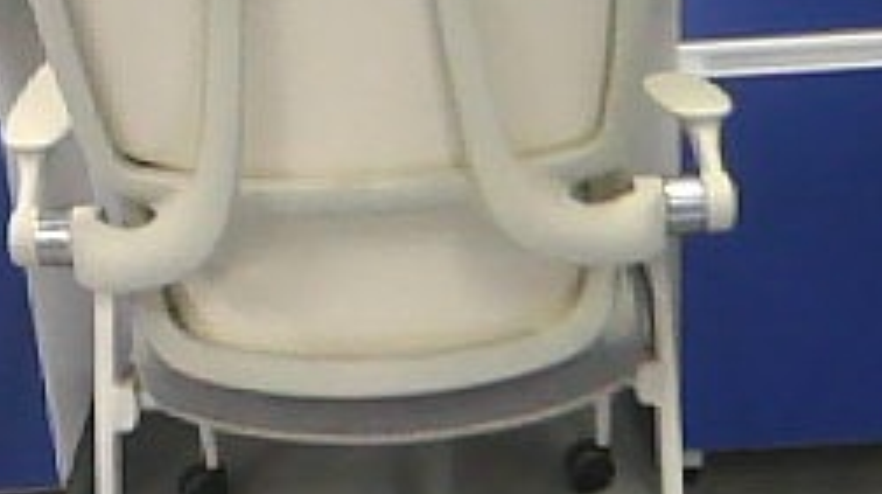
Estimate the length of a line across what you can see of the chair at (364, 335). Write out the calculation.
Real size ≈ 49.1 cm
Edge pixels: (92, 366), (676, 300)
Size in the image = √((676 − 92)² + (366 − 300)²) = 588 px
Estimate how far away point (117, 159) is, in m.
1.243
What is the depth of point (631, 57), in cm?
120.4
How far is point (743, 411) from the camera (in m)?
1.819
